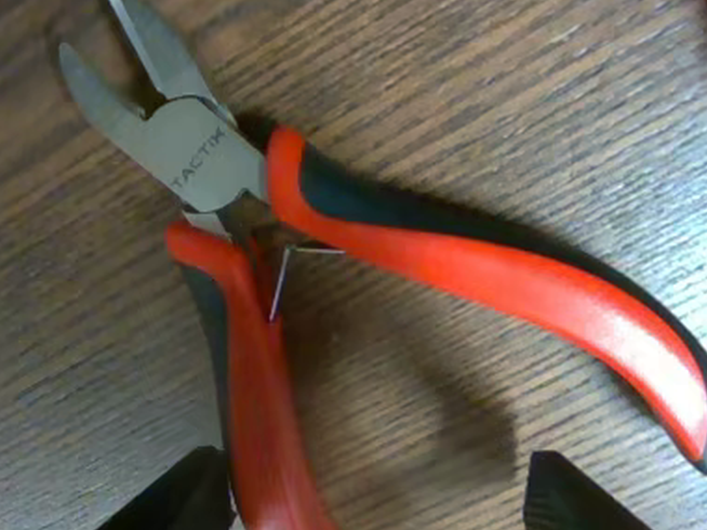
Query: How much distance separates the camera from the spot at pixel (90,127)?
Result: 3.6 inches
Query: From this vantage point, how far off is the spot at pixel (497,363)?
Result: 3.9 inches
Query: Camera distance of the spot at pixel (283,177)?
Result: 3.3 inches
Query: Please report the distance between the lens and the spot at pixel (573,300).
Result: 3.3 inches
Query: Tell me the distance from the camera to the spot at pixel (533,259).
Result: 3.3 inches
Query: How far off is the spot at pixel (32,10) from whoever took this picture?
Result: 3.4 inches
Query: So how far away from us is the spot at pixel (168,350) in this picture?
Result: 4.0 inches
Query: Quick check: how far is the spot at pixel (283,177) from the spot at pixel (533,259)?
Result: 1.4 inches
